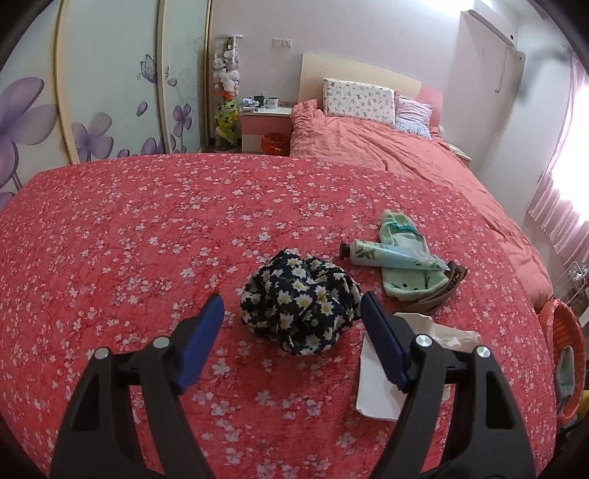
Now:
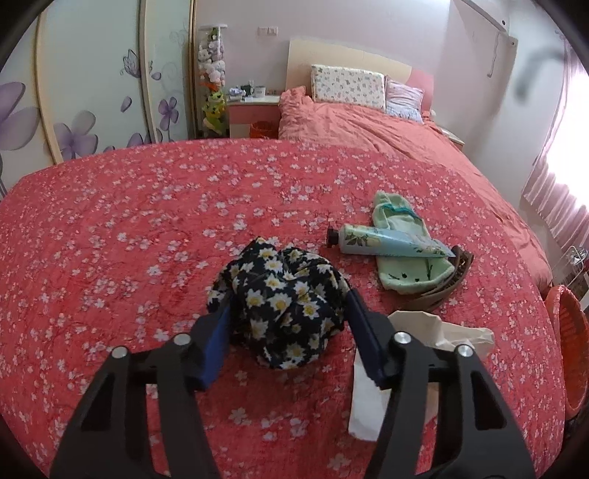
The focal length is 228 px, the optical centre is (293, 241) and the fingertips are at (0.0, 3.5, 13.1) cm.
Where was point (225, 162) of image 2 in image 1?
[247, 177]
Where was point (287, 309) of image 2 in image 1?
[308, 307]
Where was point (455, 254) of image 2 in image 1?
[450, 267]
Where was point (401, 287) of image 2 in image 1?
[401, 295]
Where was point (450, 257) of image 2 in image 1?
[446, 270]
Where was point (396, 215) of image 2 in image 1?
[400, 233]
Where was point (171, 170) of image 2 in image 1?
[197, 181]
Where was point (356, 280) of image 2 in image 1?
[364, 287]
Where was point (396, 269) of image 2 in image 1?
[398, 279]
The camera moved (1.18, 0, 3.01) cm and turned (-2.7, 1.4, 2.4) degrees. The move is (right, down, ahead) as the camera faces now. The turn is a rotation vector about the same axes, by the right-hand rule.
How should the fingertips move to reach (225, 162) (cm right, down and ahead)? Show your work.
In image 1: (247, 177)
Lens distortion: too large to triangulate
Depth by eye ≈ 26.9 cm
Right of the camera ≈ -8.7 cm
Down from the camera ≈ -10.0 cm
From the fingertips = (right, down, depth) − fingertips = (-8.7, -10.0, 26.9) − (0.0, 3.5, 13.1) = (-8.7, -13.5, 13.8) cm
Is that point where the fingertips would close? no
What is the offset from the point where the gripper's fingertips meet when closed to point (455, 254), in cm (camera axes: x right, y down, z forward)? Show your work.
In image 1: (450, 267)
Lens distortion: too large to triangulate
Depth by eye ≈ 16.5 cm
Right of the camera ≈ 14.5 cm
Down from the camera ≈ 1.1 cm
From the fingertips = (right, down, depth) − fingertips = (14.5, 1.1, 16.5) − (0.0, 3.5, 13.1) = (14.5, -2.4, 3.4) cm
Is that point where the fingertips would close? no
